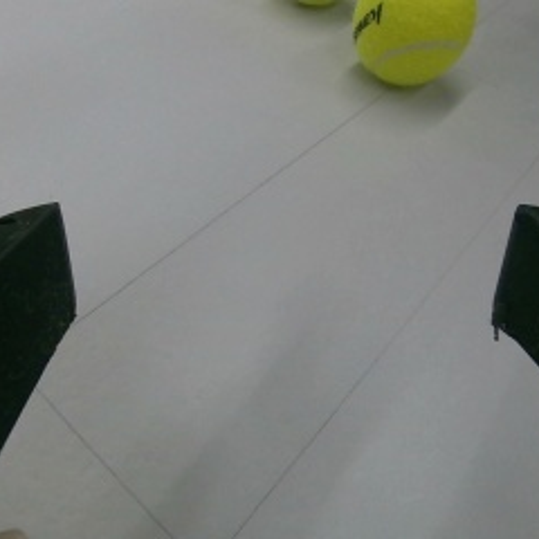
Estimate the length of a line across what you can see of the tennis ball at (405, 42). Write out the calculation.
True size ~ 6.0 cm
Edge pixels: (355, 42), (468, 42)
Size in the image = 468 - 355 = 113 px
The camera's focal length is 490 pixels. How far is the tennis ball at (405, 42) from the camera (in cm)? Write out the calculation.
Depth = focal length * true size / size in the image = 490 * 6.0 / 113 = 26.0 cm
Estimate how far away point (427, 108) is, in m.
0.283
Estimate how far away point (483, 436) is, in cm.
16.1
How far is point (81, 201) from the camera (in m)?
0.217
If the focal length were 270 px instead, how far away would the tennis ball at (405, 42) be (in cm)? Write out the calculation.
Depth = focal length * true size / size in the image = 270 * 6.0 / 113 = 14.3 cm
